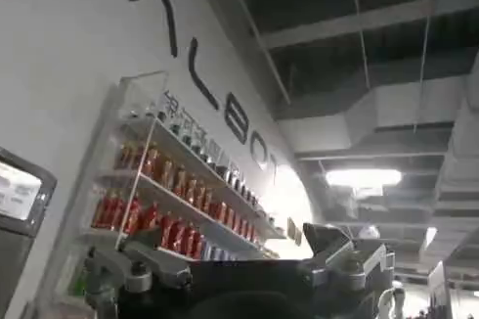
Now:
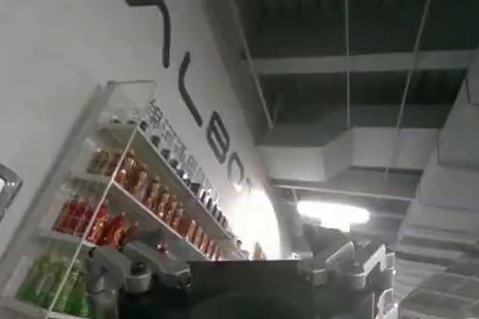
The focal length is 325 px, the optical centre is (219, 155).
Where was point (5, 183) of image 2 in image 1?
[42, 182]
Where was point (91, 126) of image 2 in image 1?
[112, 124]
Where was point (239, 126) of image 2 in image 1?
[257, 104]
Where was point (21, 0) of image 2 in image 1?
[26, 12]
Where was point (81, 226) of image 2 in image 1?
[117, 220]
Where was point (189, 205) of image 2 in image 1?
[217, 188]
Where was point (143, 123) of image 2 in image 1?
[161, 114]
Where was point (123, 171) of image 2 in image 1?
[149, 163]
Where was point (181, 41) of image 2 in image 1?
[185, 28]
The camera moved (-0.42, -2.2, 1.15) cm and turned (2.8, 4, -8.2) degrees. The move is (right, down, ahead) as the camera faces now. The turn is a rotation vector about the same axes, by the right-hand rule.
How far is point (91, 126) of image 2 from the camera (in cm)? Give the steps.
In image 1: (112, 124)
Lens distortion: small
Corrected for the turn = (112, 124) rotated by (-2.8, -4, 8.2) degrees = (91, 122)
Shift in y = 122 - 126 = -4 px, too small to triangulate
Depth ≈ 176.1 cm
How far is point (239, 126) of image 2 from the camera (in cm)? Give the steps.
In image 1: (257, 104)
Lens distortion: small
Corrected for the turn = (257, 104) rotated by (-2.8, -4, 8.2) degrees = (240, 125)
Shift in x = 240 - 239 = 1 px, too small to triangulate
Depth ≈ 434.0 cm
